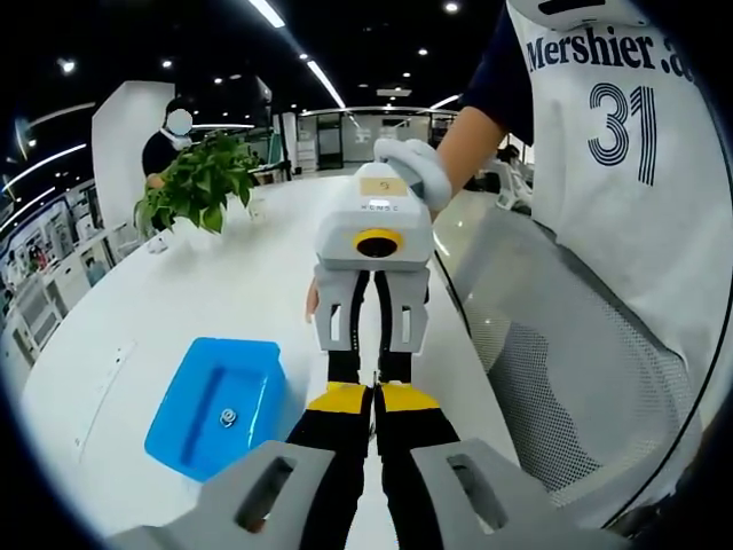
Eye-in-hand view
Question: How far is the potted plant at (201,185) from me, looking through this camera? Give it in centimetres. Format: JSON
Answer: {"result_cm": 43.4}

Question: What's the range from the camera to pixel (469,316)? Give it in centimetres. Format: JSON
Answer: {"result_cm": 36.4}

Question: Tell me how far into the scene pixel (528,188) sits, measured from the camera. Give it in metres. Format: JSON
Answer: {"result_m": 1.876}

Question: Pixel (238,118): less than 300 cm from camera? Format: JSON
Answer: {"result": false}

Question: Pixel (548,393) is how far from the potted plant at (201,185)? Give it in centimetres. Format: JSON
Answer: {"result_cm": 72.5}

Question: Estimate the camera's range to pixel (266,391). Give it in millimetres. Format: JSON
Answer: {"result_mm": 197}

